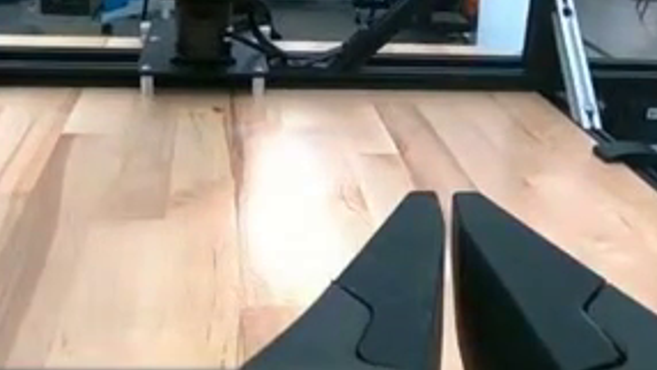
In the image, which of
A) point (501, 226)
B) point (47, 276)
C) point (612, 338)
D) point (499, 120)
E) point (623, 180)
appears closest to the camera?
point (612, 338)

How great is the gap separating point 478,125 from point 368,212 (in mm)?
222

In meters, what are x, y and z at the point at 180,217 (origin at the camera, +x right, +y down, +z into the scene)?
(-0.099, 0.020, 0.516)

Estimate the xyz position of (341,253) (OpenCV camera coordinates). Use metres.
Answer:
(0.009, 0.043, 0.482)

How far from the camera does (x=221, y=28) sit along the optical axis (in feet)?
2.410

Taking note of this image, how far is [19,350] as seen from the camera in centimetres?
38.6

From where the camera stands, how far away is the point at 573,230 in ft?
1.723

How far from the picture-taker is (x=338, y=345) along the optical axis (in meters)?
0.065

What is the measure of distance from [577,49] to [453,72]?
0.134 metres

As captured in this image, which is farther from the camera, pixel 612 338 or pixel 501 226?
pixel 501 226

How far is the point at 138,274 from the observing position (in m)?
0.451

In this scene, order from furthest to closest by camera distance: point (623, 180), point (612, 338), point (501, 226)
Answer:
point (623, 180) > point (501, 226) > point (612, 338)

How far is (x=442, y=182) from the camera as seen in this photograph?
0.585 m

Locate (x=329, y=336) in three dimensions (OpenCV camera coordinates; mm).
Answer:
(0, 13, 66)

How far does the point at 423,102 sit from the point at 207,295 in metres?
0.388

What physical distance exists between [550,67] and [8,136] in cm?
54.0

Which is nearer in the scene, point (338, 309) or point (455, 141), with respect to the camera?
point (338, 309)

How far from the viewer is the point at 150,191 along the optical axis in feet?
1.786

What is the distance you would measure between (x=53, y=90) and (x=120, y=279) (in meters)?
0.340

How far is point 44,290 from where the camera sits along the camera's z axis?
1.419 feet

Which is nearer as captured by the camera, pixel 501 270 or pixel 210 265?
pixel 501 270

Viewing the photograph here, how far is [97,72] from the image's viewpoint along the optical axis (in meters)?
0.745

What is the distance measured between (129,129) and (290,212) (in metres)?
0.198
